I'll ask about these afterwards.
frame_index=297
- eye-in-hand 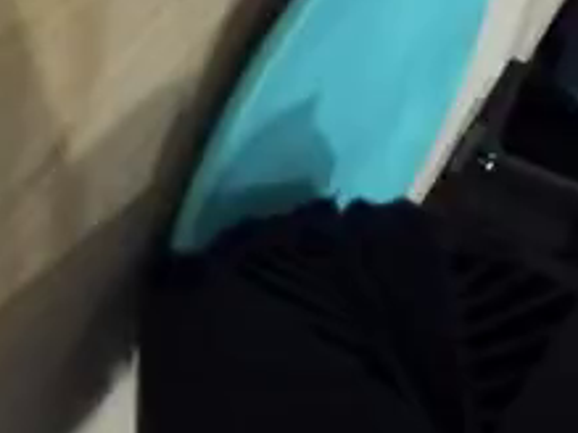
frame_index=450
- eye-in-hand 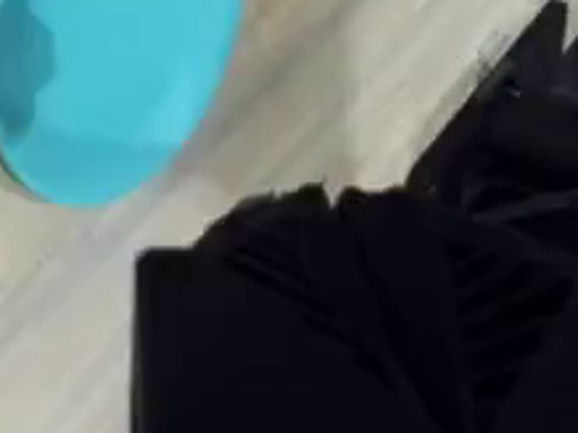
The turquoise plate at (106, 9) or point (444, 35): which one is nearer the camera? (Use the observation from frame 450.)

turquoise plate at (106, 9)

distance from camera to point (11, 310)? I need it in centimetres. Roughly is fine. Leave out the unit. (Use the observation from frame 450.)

29

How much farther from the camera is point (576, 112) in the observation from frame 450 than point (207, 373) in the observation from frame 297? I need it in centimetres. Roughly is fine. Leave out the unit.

43

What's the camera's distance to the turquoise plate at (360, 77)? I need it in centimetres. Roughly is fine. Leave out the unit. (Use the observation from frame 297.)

20

